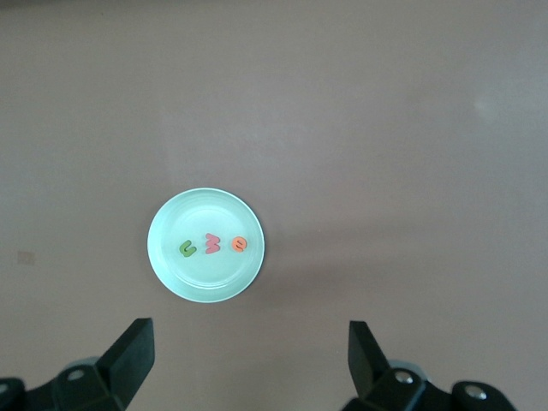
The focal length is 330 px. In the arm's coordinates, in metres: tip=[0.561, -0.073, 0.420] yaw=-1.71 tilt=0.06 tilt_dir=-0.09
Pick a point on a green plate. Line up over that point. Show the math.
Green plate: at (206, 277)
Going straight down, the gripper lands at: (268, 227)
Offset right in the image: about -0.111 m
Offset up in the image: about -0.088 m
Image right, in the arm's axes = (cos(yaw), sin(yaw)) = (cos(-1.71), sin(-1.71)) = (-0.139, -0.990)
Image up, in the arm's axes = (-sin(yaw), cos(yaw)) = (0.990, -0.139)
Move = offset right * image right + offset up * image up = -0.111 * (-0.139, -0.990) + (-0.088) * (0.990, -0.139) = (-0.072, 0.122) m
Target = tip + move = (0.561, -0.073) + (-0.072, 0.122) = (0.489, 0.049) m
Length of the move = sqrt((-0.072)^2 + 0.122^2) = 0.142 m
Lined up before the move (within 0.02 m)? 0.142 >= 0.02, so no
